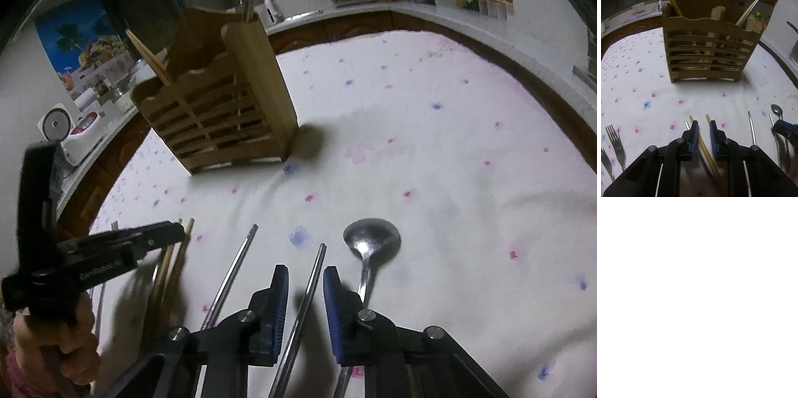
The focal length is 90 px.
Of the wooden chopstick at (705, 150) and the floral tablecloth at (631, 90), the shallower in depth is the wooden chopstick.
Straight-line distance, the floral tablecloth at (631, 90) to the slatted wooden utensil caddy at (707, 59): 151 mm.
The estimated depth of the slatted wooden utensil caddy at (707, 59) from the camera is 137 mm.
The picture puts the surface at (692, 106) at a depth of 146 mm.
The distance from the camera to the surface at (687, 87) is 165 mm.
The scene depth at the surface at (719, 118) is 140 mm.
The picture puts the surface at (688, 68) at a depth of 153 mm.
